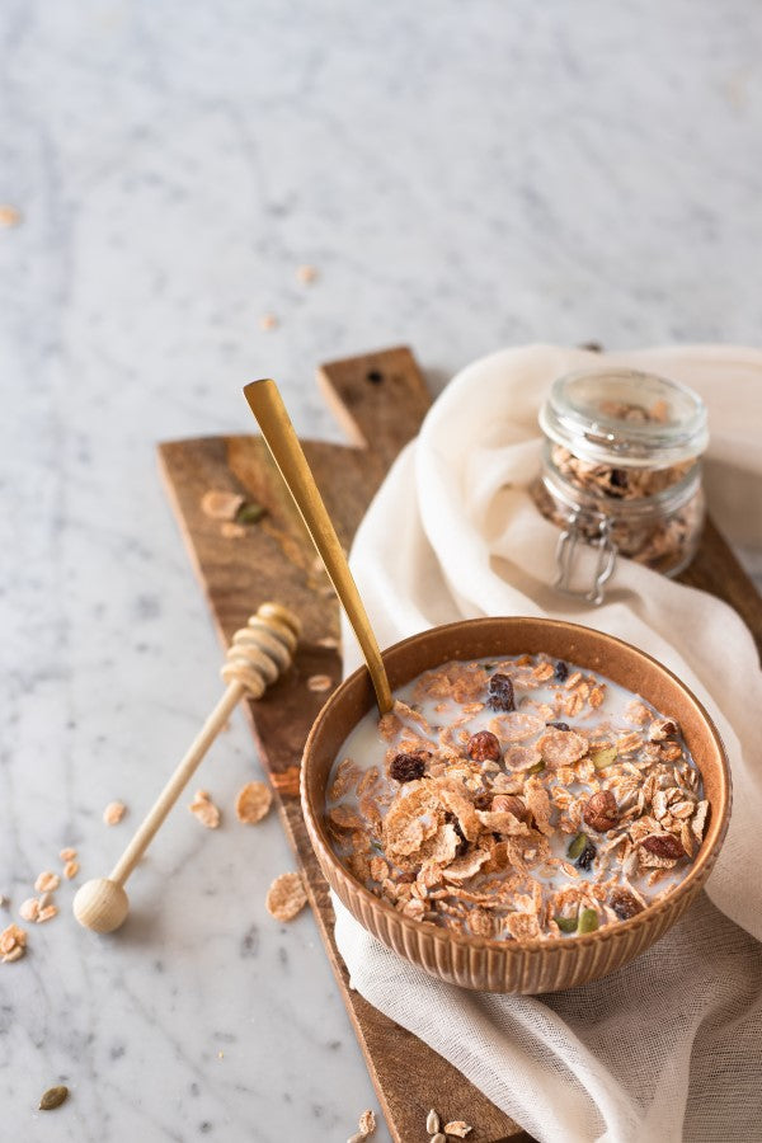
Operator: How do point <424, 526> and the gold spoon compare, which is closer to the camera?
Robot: The gold spoon.
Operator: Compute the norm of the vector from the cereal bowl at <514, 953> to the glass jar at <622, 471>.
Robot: Approx. 9 inches.
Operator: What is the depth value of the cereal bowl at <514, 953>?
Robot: Approx. 26 inches.
